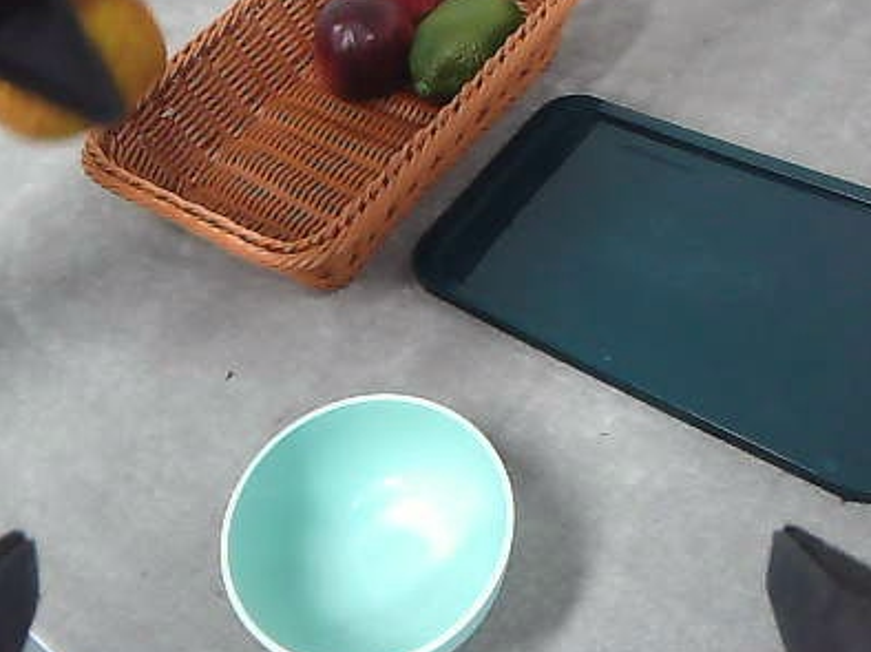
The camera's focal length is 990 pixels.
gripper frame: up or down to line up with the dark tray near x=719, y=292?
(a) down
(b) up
a

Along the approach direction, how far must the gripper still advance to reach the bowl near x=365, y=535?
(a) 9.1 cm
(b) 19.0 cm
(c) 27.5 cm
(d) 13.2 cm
c

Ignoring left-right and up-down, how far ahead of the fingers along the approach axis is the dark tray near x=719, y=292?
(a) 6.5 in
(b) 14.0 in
b

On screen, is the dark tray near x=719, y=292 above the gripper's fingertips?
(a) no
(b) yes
b

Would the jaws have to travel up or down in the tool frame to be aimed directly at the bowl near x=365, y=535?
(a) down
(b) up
a

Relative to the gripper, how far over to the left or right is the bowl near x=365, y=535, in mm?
17 mm left

